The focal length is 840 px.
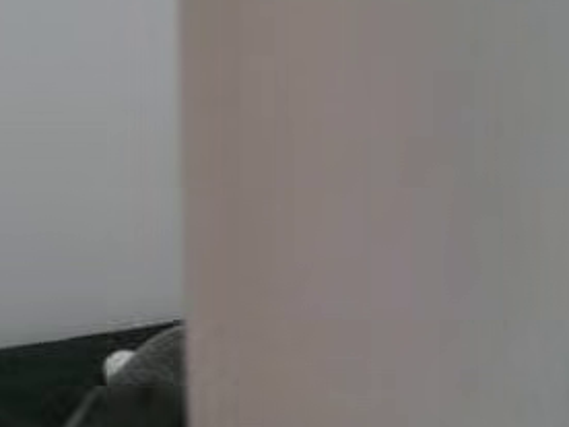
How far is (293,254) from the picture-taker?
0.181 feet

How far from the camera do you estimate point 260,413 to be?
5.7 centimetres

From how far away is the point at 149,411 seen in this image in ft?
0.221

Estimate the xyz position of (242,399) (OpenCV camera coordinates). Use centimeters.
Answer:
(-0.3, 1.3, 5.8)

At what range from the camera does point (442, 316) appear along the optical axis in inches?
2.11

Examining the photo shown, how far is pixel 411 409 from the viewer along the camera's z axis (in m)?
0.054

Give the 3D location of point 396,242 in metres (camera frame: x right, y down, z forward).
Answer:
(0.007, 0.002, 0.053)

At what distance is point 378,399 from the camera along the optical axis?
5.4 cm

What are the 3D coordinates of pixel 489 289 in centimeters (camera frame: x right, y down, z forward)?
(1.4, 0.5, 5.4)

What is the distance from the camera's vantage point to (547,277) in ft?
0.177

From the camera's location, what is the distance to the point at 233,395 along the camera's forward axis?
58mm

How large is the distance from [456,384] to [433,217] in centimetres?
1.1

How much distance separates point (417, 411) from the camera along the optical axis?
0.178ft

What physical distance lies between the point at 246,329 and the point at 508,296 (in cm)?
1.8

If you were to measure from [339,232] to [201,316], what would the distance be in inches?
0.48
